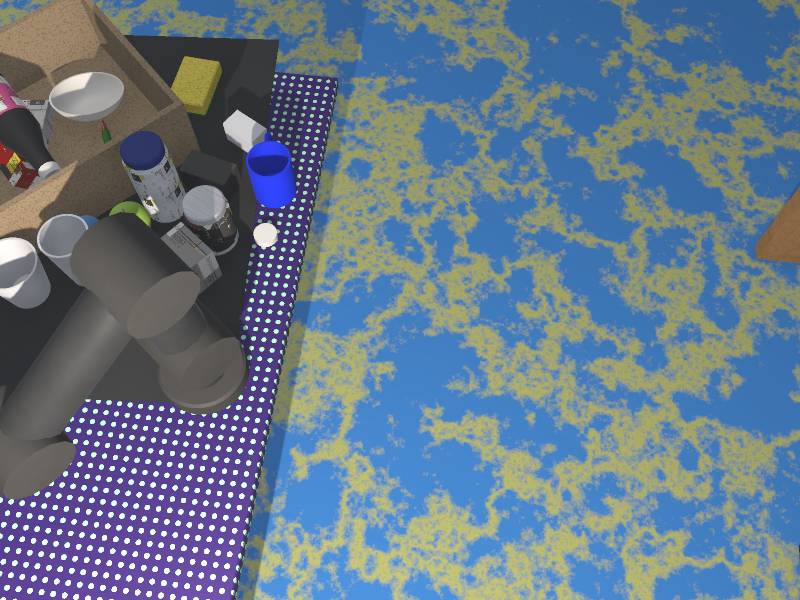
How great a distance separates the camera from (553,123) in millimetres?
2189

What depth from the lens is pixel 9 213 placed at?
1.153 metres

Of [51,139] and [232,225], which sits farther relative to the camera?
[51,139]

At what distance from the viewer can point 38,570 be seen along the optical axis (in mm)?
1053

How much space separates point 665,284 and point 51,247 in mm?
1378

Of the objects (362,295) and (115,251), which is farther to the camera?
(362,295)

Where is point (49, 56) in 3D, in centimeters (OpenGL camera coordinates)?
(-57.3, 39.8, -137.0)

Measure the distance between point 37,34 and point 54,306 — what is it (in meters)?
0.450

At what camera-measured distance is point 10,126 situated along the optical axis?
3.925 feet

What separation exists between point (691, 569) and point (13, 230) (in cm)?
140.2

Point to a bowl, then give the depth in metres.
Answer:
(87, 96), 1.371 metres

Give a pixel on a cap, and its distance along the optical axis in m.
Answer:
[265,235], 1.252 m

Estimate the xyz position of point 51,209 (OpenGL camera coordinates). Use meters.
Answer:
(-0.499, 0.130, -1.202)

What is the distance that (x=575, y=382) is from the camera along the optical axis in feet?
6.148

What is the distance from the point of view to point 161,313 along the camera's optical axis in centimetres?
87.3

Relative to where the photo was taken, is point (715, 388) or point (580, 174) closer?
point (715, 388)

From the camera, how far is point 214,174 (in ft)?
4.115

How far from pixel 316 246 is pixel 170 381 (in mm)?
941

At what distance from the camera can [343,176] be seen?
6.946 feet
